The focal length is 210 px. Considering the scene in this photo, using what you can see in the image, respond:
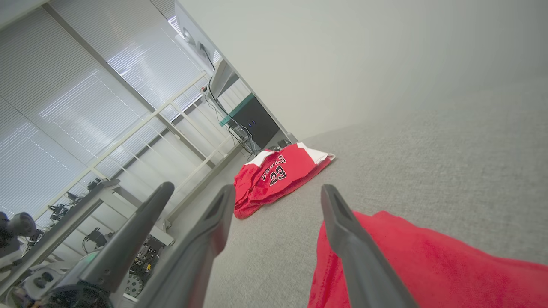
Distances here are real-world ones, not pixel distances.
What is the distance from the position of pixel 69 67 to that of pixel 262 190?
3161mm

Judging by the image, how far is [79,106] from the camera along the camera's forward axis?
92.51 inches

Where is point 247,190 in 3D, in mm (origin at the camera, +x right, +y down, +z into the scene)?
(-51, 37, 411)

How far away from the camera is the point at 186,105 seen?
2.925 m

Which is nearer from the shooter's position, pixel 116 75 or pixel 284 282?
pixel 284 282

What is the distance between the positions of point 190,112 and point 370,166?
10.265 feet

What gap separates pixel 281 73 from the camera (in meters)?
0.861

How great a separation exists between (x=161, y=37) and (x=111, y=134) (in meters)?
1.388

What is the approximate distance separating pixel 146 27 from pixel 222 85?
180.2 cm

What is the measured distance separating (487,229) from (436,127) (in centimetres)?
15.2

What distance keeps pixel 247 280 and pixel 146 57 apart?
3.220 metres

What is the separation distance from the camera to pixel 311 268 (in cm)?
20.5

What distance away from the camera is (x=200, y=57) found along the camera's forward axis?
5.296 ft

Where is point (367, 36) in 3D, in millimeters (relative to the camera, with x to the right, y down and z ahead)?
(252, -364, 557)

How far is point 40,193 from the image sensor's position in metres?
2.152

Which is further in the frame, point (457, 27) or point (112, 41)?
point (112, 41)

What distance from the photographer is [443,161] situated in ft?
0.629

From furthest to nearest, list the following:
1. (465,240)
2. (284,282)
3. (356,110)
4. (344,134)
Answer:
(356,110) > (344,134) > (284,282) > (465,240)

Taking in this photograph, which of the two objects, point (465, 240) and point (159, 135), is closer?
point (465, 240)

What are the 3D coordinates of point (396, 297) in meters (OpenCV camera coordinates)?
(0.033, 0.034, 0.056)

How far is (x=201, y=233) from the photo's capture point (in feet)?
0.248

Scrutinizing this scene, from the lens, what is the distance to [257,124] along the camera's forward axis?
7.539 feet

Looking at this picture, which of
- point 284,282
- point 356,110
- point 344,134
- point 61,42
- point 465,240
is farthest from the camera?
point 61,42
